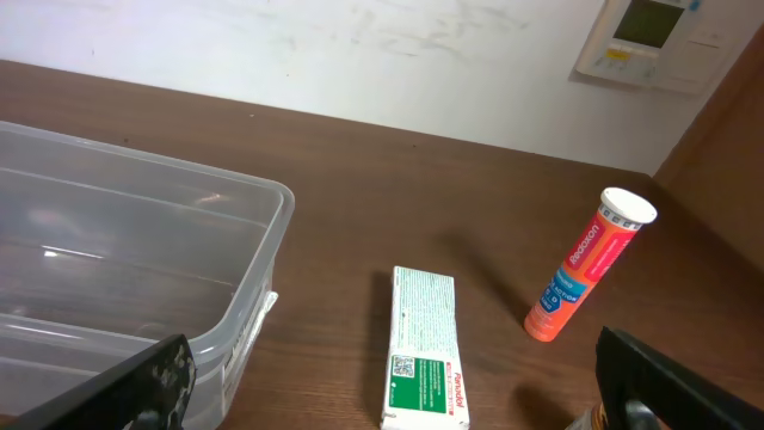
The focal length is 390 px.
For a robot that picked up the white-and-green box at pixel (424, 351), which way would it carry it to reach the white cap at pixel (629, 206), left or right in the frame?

right

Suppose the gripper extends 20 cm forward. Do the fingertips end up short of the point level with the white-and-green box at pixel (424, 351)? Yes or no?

no

